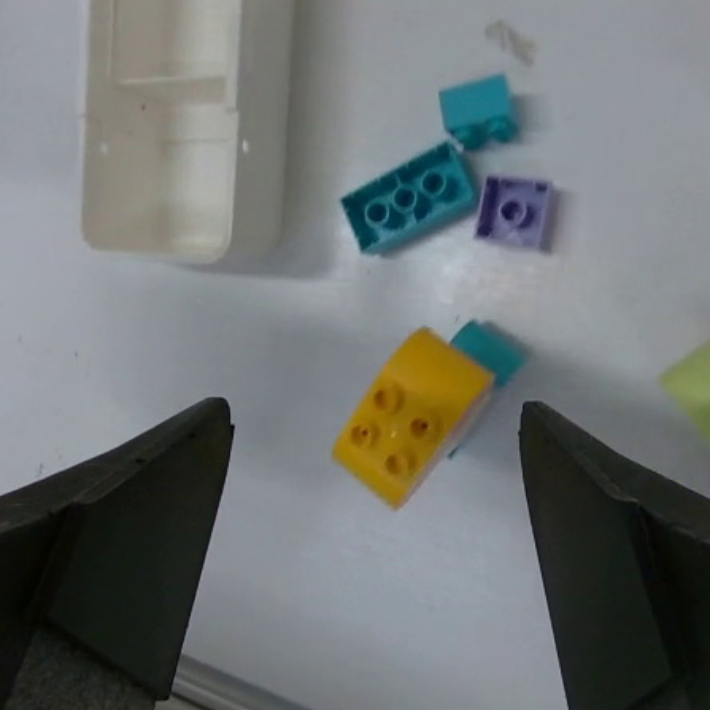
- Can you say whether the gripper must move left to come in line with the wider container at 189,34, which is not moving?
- Yes.
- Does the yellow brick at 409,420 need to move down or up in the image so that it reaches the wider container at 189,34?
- Up.
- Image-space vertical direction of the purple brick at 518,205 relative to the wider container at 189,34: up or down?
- Down.
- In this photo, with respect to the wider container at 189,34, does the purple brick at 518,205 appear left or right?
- Right.
